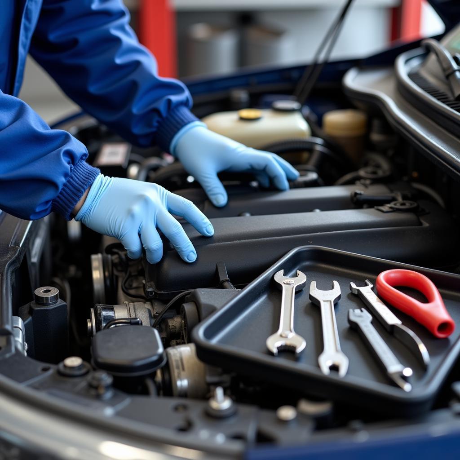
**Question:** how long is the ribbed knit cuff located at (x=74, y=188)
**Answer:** It measures roughly 0.08 meters.

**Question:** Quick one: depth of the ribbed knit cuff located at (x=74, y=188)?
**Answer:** Roughly 1.30 meters from the viewpoint.

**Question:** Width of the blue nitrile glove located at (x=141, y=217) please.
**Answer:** 0.11 meters, roughly.

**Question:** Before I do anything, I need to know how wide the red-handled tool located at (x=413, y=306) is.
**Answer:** Just about 0.05 meters.

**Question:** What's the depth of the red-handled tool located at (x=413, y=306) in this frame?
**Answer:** Depth: 1.09 meters.

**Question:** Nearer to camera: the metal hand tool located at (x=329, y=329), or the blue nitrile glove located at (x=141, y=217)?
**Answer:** The metal hand tool is the nearer one.

